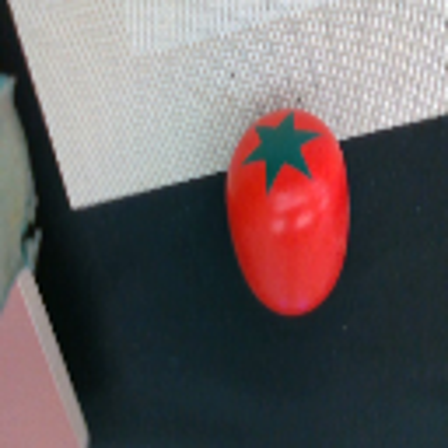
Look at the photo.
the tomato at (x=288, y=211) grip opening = 4.7 centimeters.
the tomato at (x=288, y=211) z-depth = 16.1 centimeters.
